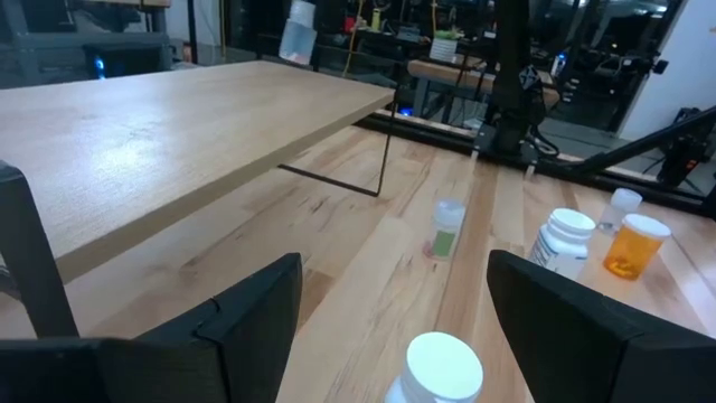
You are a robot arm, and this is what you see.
Q: How far are the pincers' tips from the white bottle at column 561, row 251?
Options: 0.30m | 0.51m
A: 0.30m
Q: How much more must the gripper move forward for its fingers to be level with the cap at column 642, row 224?
Options: 0.18m | 0.28m
A: 0.28m
Q: Right or left: which way to slide the gripper toward the cap at column 642, row 224?
Options: right | left
A: right
